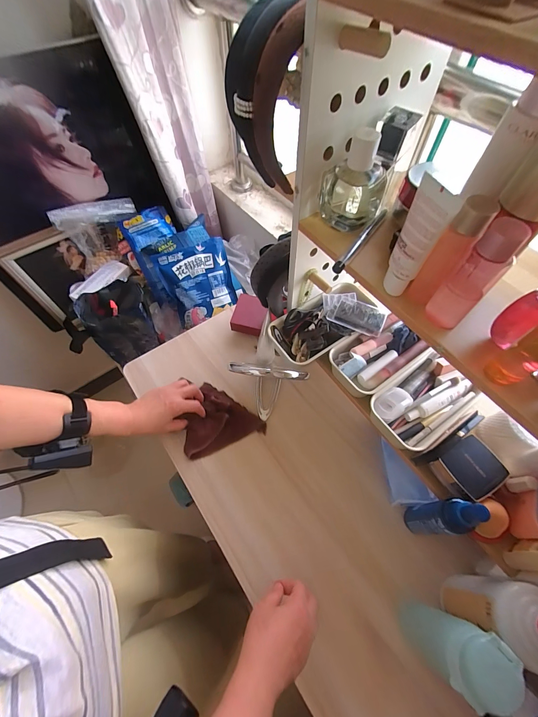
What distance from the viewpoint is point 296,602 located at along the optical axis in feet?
1.22

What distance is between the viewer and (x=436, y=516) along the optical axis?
1.291ft

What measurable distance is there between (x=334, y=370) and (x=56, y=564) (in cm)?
43.8

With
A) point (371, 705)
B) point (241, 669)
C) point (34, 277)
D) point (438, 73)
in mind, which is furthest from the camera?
point (34, 277)

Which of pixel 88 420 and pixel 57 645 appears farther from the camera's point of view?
pixel 88 420

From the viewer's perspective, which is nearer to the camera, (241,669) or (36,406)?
(241,669)

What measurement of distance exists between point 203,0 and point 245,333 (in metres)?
0.81

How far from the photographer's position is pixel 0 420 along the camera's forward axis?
342 mm

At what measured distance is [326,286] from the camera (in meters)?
0.47

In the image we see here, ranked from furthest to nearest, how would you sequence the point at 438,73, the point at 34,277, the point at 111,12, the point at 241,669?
the point at 34,277
the point at 111,12
the point at 438,73
the point at 241,669

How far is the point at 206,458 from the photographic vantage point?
556 mm

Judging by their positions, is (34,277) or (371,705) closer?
(371,705)

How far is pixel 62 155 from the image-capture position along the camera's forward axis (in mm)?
706

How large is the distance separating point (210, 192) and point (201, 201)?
0.04 m

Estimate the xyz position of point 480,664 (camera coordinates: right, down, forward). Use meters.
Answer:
(0.205, 0.297, 0.293)

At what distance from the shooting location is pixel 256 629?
33.3cm

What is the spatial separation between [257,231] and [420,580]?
3.039 ft

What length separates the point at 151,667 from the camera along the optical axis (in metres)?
0.44

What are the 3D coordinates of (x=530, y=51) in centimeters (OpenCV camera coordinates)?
(13.3, -15.6, 15.4)

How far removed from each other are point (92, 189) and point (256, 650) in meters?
0.98

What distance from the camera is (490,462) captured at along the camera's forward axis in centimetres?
40.9

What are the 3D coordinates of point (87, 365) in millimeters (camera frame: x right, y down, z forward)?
(-775, 30, 1293)

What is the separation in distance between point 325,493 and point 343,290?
14.70 inches
